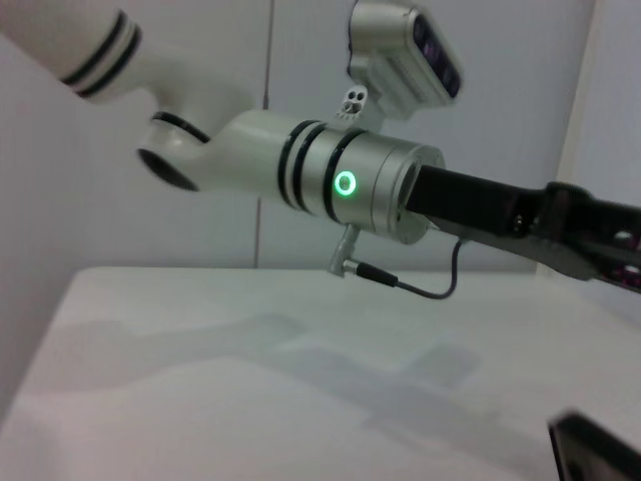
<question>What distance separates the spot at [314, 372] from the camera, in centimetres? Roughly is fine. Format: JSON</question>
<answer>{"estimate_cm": 49}</answer>
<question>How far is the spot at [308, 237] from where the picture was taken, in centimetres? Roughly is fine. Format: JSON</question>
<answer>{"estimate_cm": 70}</answer>
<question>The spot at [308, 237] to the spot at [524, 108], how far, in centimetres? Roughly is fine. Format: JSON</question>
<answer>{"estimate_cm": 30}</answer>
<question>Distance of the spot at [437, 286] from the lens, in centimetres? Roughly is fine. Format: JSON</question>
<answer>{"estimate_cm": 74}</answer>
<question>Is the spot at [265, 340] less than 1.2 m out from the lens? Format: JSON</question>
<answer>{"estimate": true}</answer>
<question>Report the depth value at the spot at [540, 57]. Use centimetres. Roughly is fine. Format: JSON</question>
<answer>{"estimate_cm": 71}</answer>
